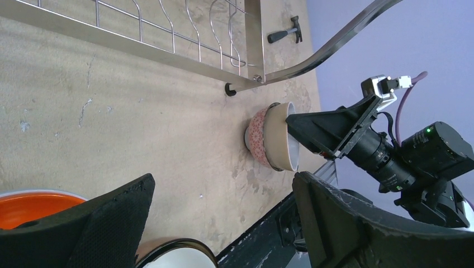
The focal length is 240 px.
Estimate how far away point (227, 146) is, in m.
0.389
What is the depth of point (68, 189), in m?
0.215
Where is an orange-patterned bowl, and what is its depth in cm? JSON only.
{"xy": [27, 205], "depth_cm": 14.4}
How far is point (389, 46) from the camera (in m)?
0.624
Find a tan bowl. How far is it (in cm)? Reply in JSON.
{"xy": [280, 143], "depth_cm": 35.0}
